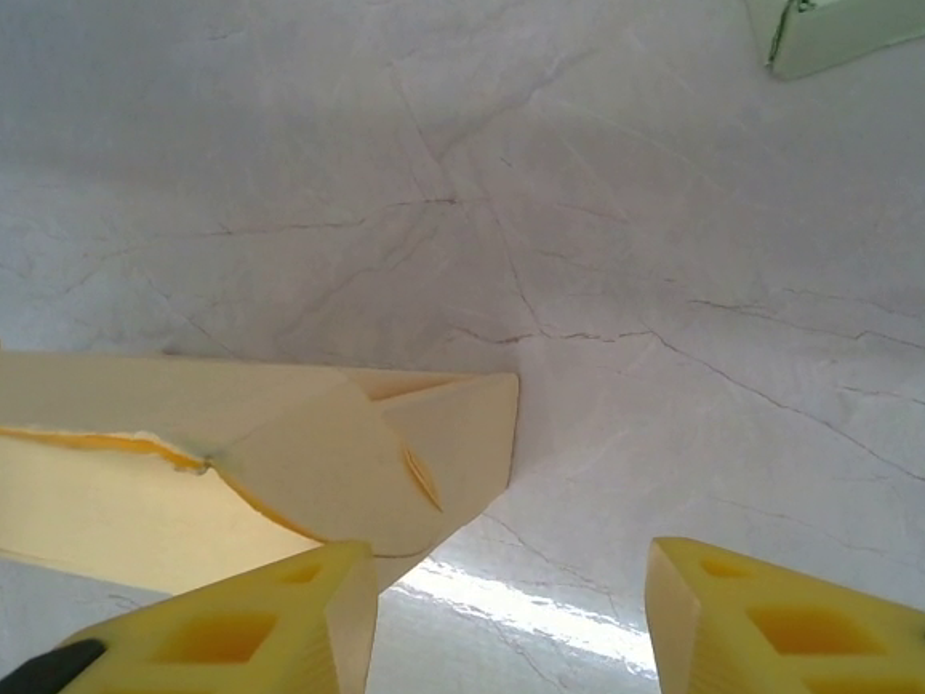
### How far apart sideways are the gripper tips and the box at 823,5, and in what direction?
It's 7.7 cm to the right.

### In the robot's wrist image, does the tool tip move up or down to aim at the box at 823,5?
Up from the camera's view.

### Suppose you drive the end effector forward by 14 cm. Would you still come up short of the box at 823,5? Return a boolean.
false

